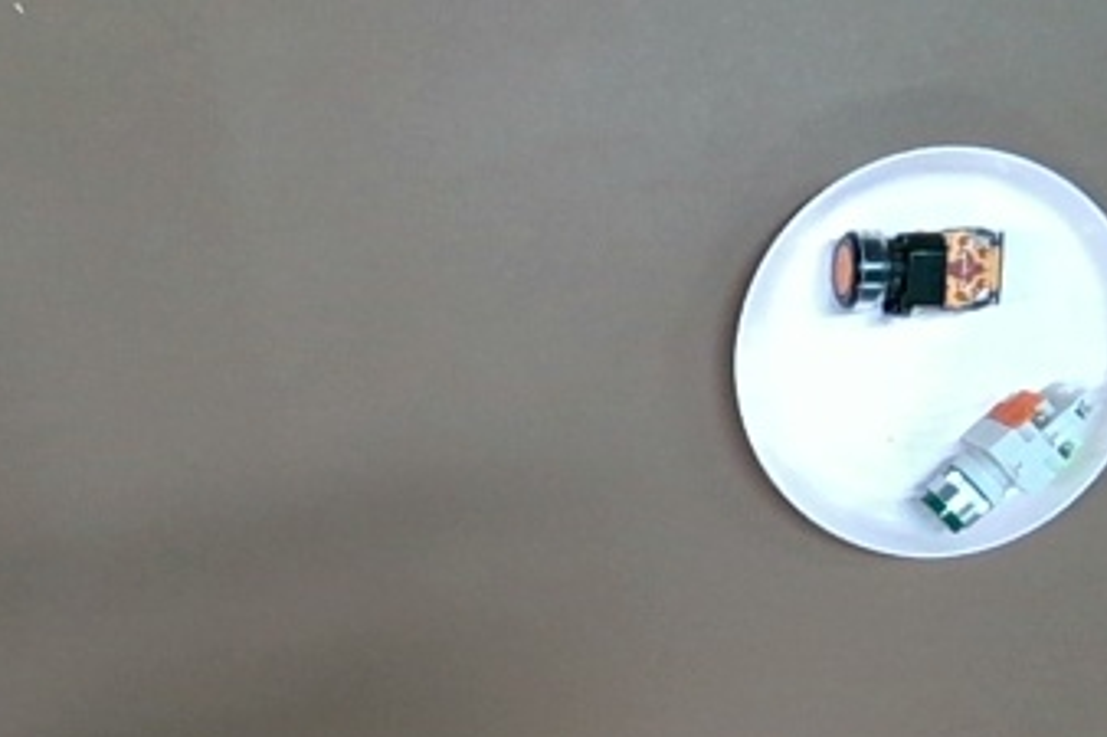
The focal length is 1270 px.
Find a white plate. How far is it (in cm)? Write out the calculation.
Position in the image: (859, 404)
Opposite edges: (941, 149), (941, 555)
Size in pixels = 555 − 149 = 406 px
Physical size ≈ 18.4 cm
Depth = focal length × physical size ÷ size in pixels = 1270 × 18.4 ÷ 406 = 57.6 cm
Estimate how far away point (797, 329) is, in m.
0.584
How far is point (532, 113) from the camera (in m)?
0.575
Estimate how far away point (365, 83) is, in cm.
57.4
